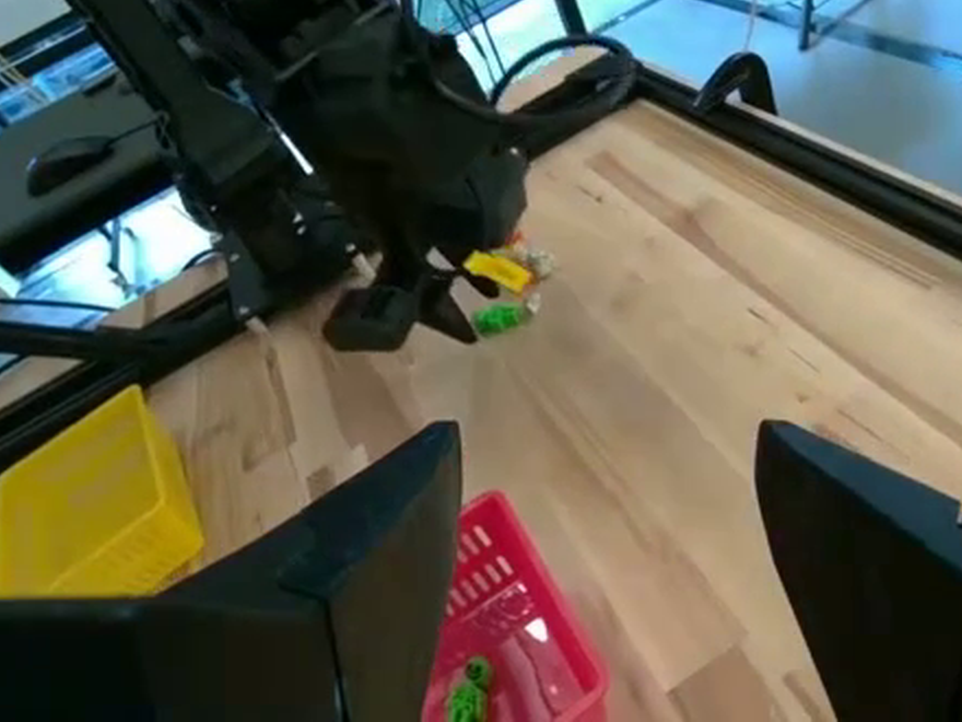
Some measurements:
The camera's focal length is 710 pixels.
Robot self-check: advance 0.1 m in gripper direction; still short of the red basket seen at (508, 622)? Answer yes or no.

yes

Work out how far left or right the red basket is from the claw.

About 0.033 m left.

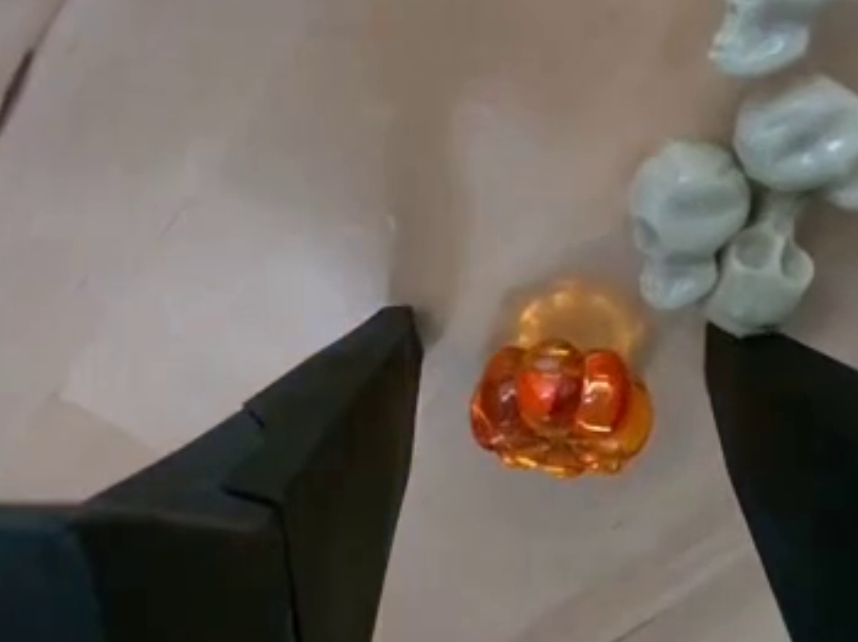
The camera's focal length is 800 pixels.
Work out how far left or right the tiny orange pumpkin trinket is from the claw.

About 0.003 m left.

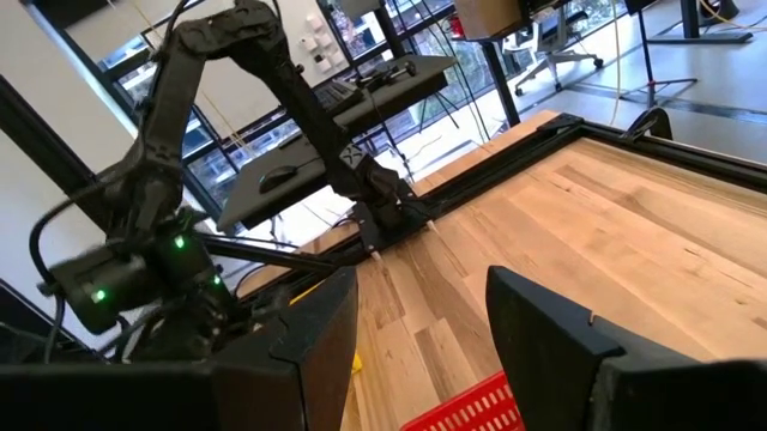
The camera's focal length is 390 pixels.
Work out how far left or right the red basket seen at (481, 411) is from the claw.

About 0.065 m right.

